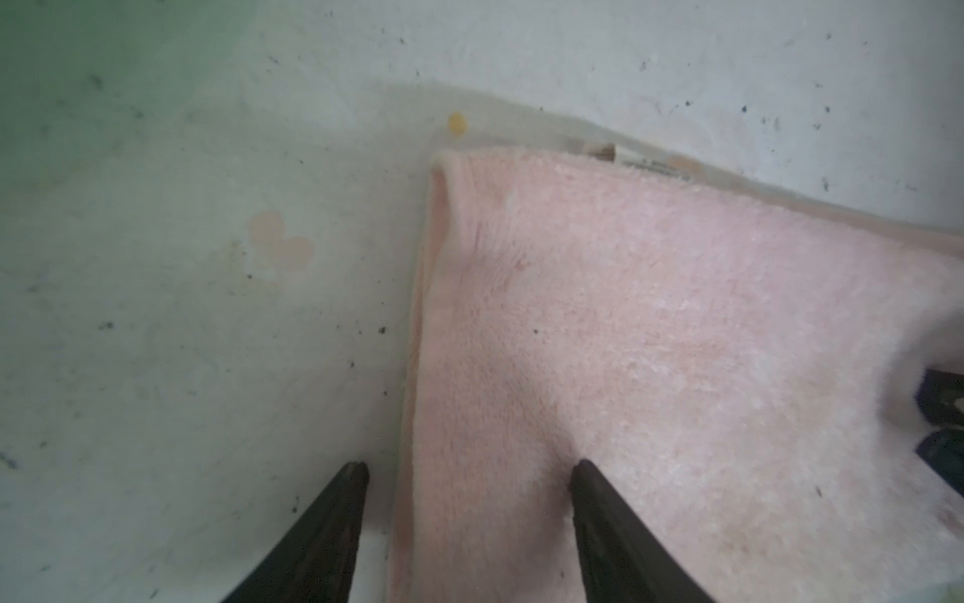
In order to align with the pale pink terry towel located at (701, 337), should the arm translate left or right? Right
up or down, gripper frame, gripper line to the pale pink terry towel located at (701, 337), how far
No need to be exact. Up 3 cm
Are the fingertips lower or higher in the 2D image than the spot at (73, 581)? Higher
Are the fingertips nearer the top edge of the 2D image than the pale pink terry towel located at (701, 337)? No
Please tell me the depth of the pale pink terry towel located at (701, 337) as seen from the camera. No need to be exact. 10 cm
